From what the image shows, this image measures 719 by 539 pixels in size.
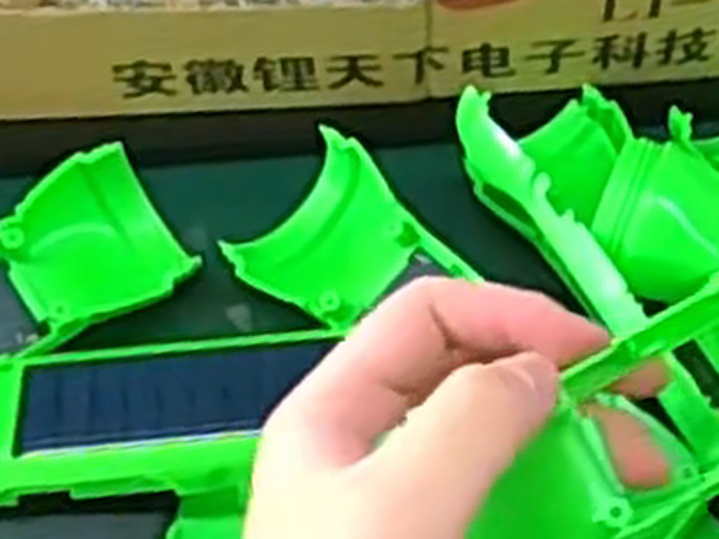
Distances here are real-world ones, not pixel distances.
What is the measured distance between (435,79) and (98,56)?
0.102 metres

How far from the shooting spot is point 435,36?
1.412ft

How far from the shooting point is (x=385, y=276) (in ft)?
1.425

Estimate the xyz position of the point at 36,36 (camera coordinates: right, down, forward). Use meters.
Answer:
(-0.093, -0.068, 0.426)

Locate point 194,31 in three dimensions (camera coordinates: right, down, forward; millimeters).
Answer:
(-48, -71, 426)

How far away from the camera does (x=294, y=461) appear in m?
0.317

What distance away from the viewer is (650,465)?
12.44 inches

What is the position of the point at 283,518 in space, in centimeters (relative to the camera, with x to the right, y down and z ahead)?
(-1.5, 5.2, 31.0)

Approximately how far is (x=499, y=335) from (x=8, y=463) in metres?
0.140

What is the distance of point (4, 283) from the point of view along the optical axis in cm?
45.1

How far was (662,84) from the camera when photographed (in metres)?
0.457

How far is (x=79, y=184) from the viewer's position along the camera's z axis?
0.452 m

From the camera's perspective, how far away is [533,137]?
1.510 feet

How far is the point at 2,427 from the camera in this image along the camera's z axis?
392 mm
